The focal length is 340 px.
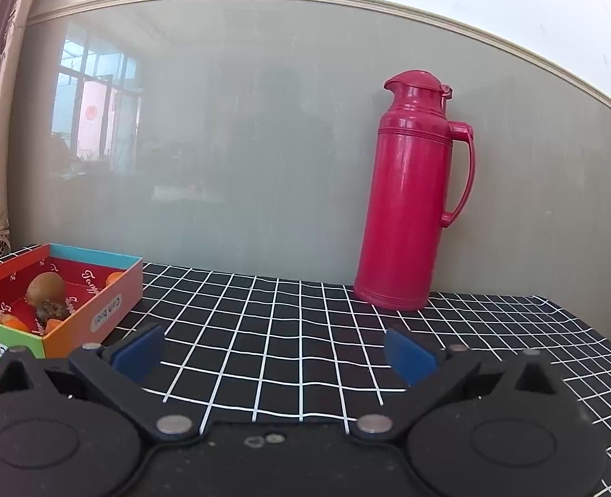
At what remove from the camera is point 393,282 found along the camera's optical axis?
1.789 feet

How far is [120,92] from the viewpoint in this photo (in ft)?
1.86

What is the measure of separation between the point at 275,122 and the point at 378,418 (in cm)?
60.7

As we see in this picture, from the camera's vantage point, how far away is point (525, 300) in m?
0.66

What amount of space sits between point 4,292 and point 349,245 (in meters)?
0.59

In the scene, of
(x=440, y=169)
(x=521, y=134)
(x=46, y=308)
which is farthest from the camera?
(x=521, y=134)

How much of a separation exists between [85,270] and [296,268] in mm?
386

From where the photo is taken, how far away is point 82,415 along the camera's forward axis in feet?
0.16

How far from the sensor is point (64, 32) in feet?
1.70

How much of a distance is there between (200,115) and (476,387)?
636 mm

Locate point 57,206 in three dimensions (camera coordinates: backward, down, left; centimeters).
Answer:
(-60.8, -9.6, 55.2)

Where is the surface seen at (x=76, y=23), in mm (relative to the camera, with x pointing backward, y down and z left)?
(-515, -523, 512)

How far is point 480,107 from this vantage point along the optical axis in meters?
0.60

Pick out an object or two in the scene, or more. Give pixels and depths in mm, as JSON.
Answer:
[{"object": "red flask", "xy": [414, 192], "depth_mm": 517}]

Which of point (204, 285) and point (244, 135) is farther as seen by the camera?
point (244, 135)

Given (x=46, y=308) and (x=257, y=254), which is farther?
(x=257, y=254)

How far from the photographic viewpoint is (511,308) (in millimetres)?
601

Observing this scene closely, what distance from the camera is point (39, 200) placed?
1.974 ft
